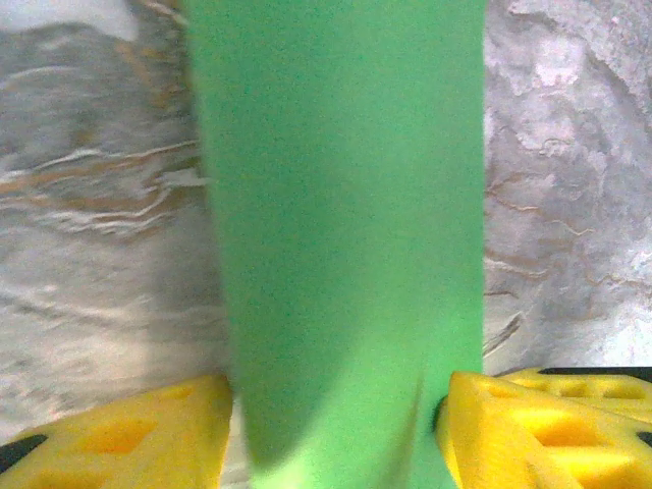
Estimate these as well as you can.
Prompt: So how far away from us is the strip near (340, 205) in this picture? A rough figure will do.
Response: 10 cm

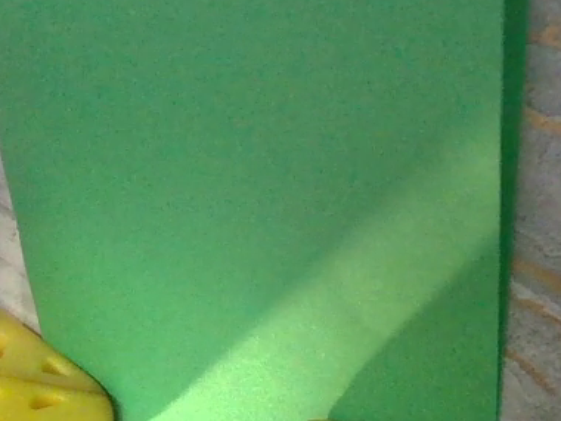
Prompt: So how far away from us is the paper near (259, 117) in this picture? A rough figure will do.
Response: 8 cm

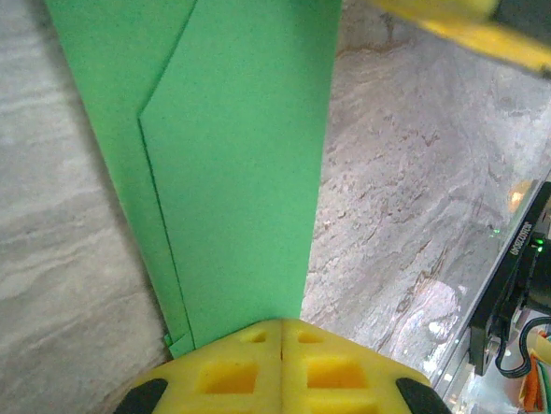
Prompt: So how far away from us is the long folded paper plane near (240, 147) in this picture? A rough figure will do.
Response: 7 cm

